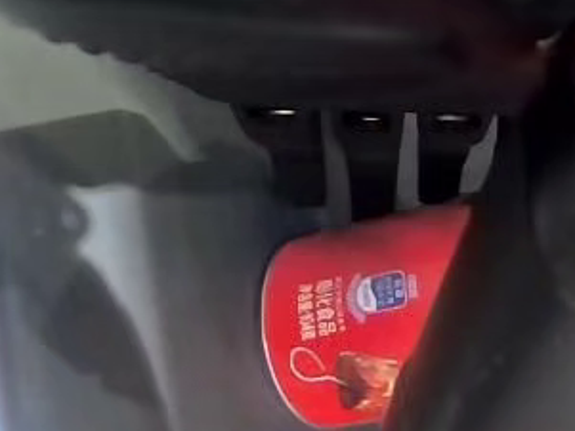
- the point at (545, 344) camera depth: 6.1 cm
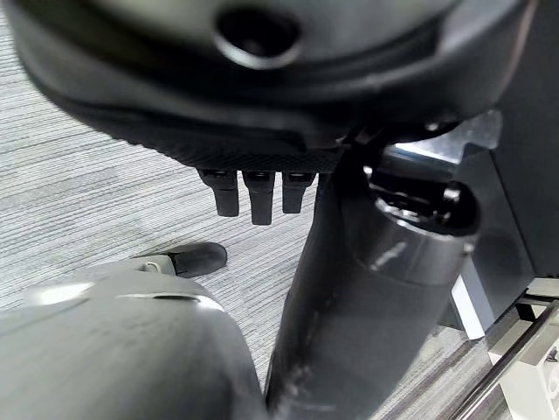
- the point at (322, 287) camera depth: 8.0 cm
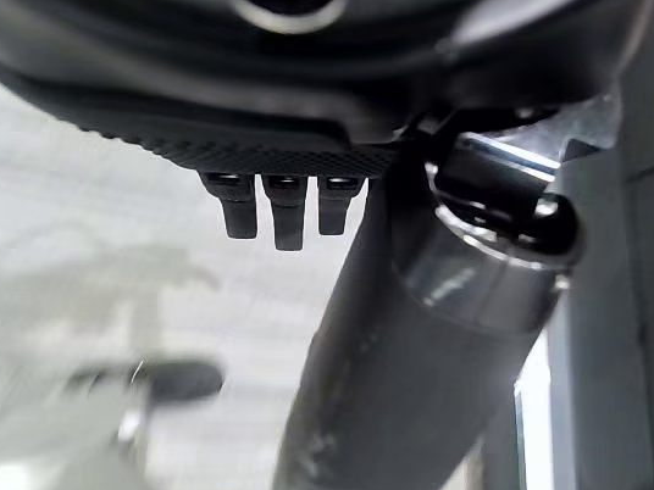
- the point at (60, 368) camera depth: 51.5 cm
